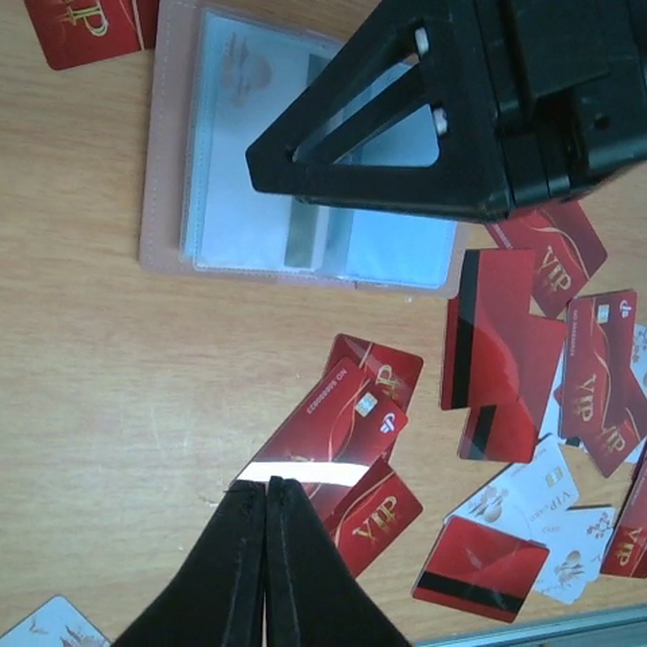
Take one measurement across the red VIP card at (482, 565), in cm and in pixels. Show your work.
True size ≈ 5.4 cm
Endpoints: (468, 611), (494, 530)
Apparent size = √((494 − 468)² + (611 − 530)²) = 85 px
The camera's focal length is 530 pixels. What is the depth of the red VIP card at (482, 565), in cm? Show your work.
Depth = focal length × true size / apparent size = 530 × 5.4 / 85 = 33.7 cm
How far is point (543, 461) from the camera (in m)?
0.315
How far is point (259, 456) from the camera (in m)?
0.251
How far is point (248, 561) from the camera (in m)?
0.071
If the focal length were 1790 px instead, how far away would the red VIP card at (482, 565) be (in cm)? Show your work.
Depth = focal length × true size / apparent size = 1790 × 5.4 / 85 = 113.7 cm
